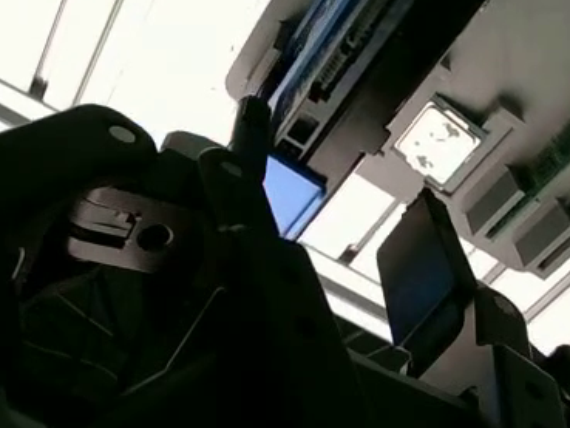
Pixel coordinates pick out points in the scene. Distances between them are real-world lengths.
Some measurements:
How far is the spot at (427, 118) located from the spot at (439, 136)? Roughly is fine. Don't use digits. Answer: one centimetre
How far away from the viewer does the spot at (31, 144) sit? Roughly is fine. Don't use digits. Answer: nine centimetres
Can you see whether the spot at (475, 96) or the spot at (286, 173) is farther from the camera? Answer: the spot at (475, 96)
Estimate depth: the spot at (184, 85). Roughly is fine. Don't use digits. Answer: thirty-two centimetres
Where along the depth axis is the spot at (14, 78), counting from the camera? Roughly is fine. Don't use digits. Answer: thirty-three centimetres
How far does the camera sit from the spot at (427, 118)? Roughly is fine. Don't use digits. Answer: thirty centimetres
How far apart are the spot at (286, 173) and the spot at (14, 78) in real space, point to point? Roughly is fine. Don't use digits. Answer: twenty-three centimetres
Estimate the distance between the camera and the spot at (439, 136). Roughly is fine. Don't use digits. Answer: thirty-one centimetres
